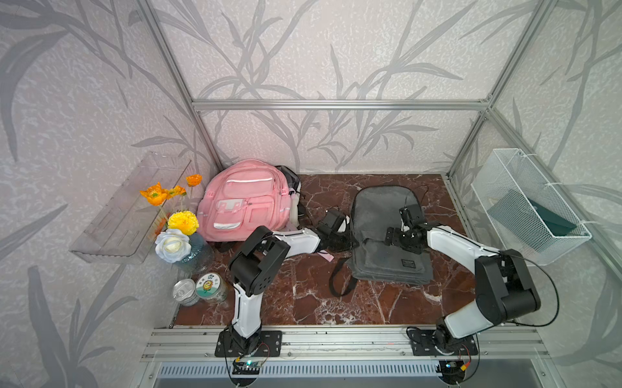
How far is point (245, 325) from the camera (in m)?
0.60
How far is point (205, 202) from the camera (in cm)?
104.8
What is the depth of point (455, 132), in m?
1.09
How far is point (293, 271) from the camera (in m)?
0.91
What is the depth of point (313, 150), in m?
1.17
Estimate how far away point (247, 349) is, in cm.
66.1
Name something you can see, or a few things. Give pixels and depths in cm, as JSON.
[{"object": "green book", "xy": [554, 224], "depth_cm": 64.1}, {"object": "teal glass vase", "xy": [200, 257], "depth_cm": 95.2}, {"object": "green labelled tin can", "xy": [211, 287], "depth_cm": 78.2}, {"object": "aluminium mounting rail", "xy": [298, 343], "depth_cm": 76.3}, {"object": "silver tin can", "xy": [184, 290], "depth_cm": 80.9}, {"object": "small orange artificial flower", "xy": [194, 179], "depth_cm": 75.1}]
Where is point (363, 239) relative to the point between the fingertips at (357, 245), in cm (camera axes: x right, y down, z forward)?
2.5, -2.4, 1.6
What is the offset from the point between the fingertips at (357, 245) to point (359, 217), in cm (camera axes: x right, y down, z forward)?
1.6, -10.5, 8.3
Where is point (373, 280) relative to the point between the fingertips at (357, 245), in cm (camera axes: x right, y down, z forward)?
5.1, 11.3, -5.9
